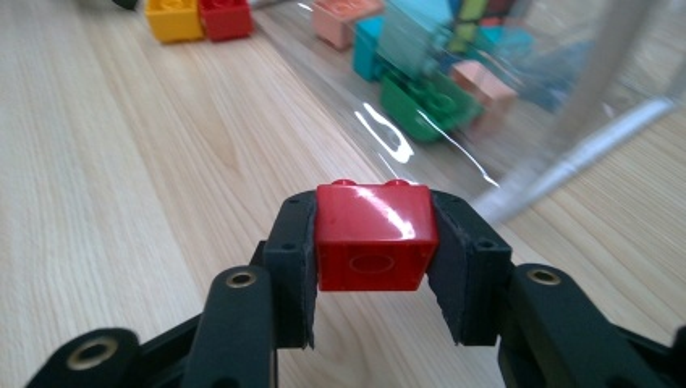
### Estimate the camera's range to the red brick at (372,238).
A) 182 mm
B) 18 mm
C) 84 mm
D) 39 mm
C)

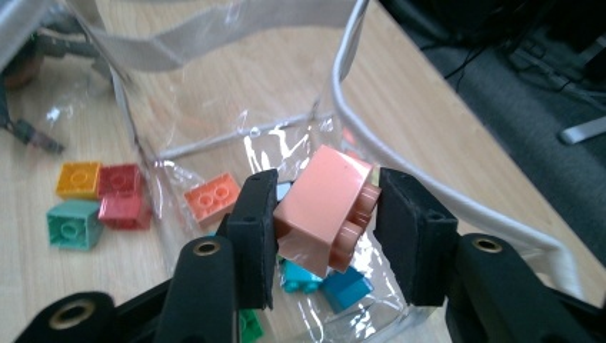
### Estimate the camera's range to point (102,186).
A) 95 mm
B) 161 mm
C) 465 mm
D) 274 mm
D)

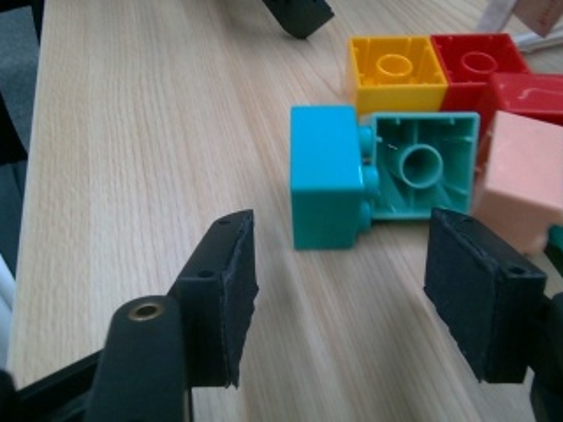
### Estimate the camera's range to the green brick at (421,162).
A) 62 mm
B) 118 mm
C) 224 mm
B)

